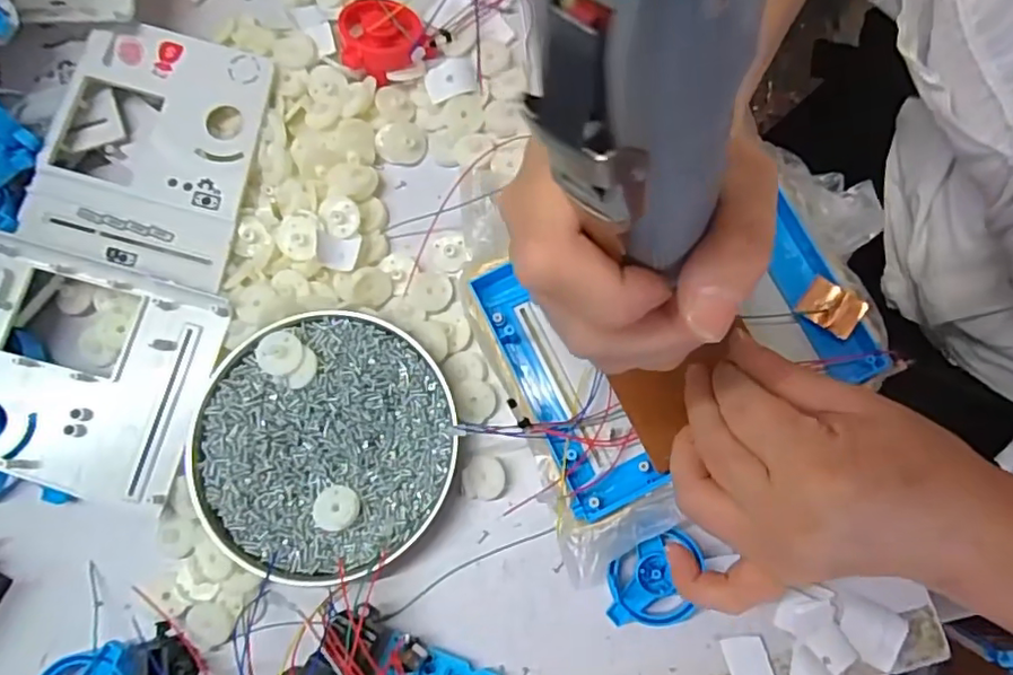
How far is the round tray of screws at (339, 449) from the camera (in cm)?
33.6
